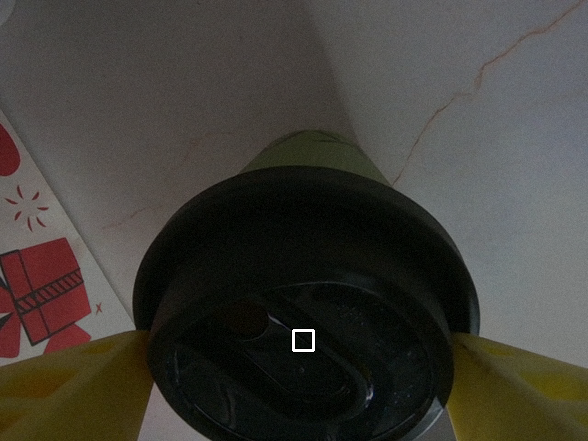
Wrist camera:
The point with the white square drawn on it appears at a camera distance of 80 mm.
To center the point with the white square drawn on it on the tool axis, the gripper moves 1 mm to the right and 13 mm up.
